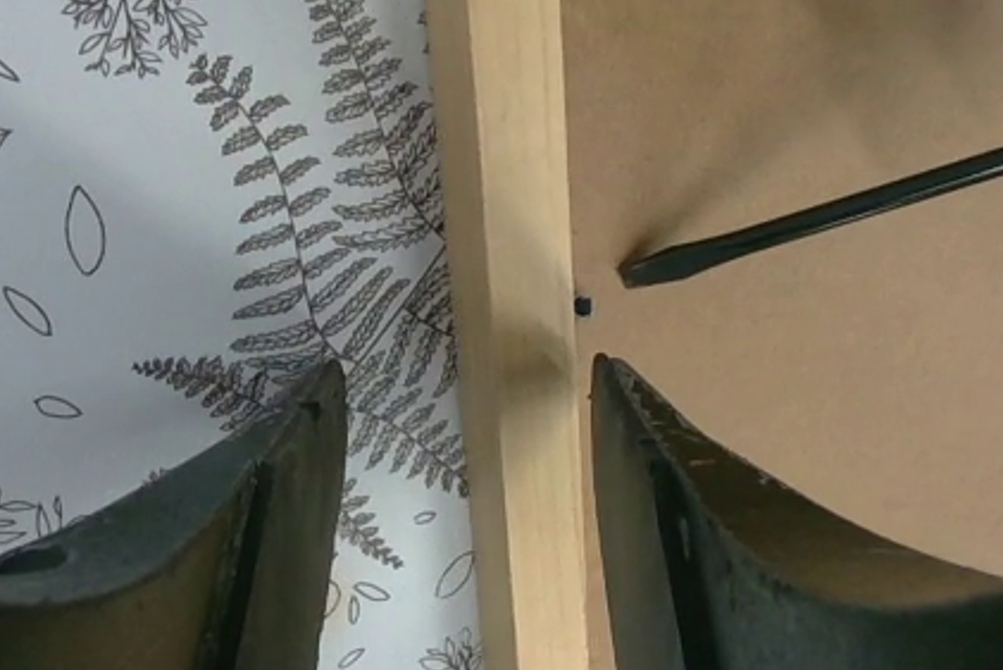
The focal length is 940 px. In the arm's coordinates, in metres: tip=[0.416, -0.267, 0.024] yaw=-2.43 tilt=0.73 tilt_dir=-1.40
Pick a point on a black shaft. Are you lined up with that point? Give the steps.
Black shaft: pixel (682, 261)
Going straight down, the gripper lands at: (441, 367)
Offset right in the picture ≈ 0.044 m
Offset up in the picture ≈ 0.015 m
Picture right, in the arm's axes = (cos(yaw), sin(yaw)) = (cos(-2.43), sin(-2.43)) = (-0.757, -0.653)
Picture up, in the arm's axes = (-sin(yaw), cos(yaw)) = (0.653, -0.757)
Move = offset right × picture right + offset up × picture up = 0.044 × (-0.757, -0.653) + 0.015 × (0.653, -0.757) = (-0.024, -0.040) m
New position = tip + move = (0.416, -0.267) + (-0.024, -0.040) = (0.392, -0.307) m
Distance to move = √((-0.024)² + (-0.040)²) = 0.047 m
Lined up (within 0.02 m)? 0.047 ≥ 0.02, so no
